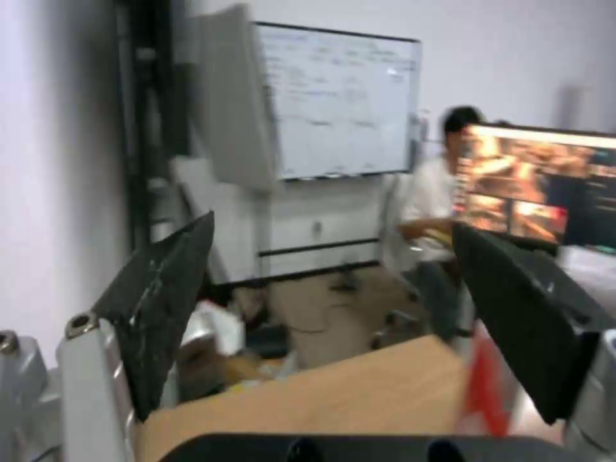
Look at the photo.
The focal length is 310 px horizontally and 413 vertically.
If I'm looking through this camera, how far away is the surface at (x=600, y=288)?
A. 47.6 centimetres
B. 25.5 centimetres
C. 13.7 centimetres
A
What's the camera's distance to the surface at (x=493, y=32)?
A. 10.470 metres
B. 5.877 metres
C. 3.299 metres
C
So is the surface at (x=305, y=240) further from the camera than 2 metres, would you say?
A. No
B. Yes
B
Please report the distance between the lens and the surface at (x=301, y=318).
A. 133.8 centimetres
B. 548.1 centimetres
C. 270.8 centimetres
C
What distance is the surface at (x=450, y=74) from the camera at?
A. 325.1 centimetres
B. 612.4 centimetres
A
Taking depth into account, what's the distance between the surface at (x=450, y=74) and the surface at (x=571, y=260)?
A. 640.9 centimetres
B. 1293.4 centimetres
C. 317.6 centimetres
C
